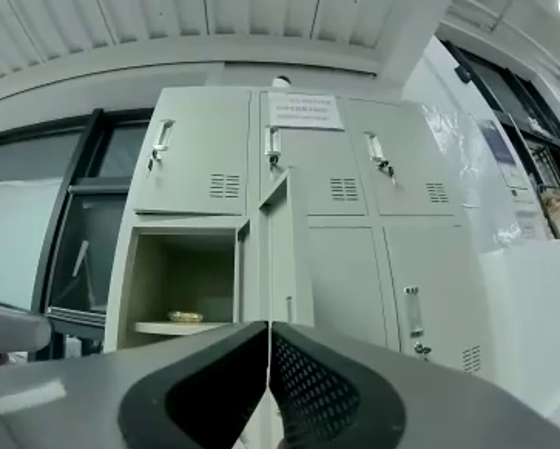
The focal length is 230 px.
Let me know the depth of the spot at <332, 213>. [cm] The spot at <332, 213> sits about 53.1 centimeters away.
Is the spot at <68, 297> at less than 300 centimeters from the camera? Yes.
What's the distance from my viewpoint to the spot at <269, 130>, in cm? Somewhere near 59.9 centimeters.
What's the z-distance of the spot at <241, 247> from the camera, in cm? Depth: 48.3 centimeters.
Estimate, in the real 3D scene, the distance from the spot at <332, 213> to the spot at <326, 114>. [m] About 0.321 meters, straight-line.
